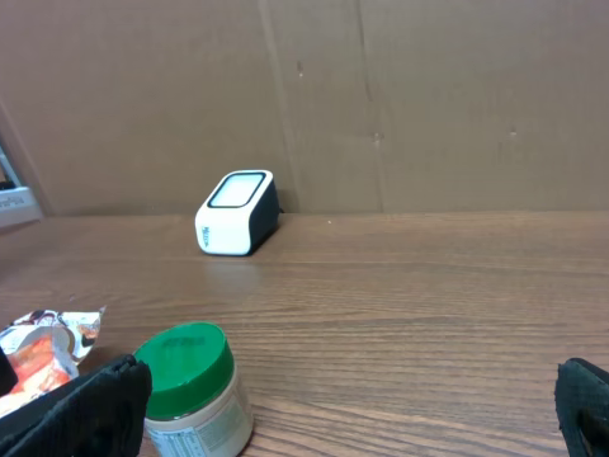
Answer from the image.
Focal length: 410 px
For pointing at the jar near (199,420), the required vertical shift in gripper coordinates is down.
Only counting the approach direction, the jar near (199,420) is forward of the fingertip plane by 11.3 cm.
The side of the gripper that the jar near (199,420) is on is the left.
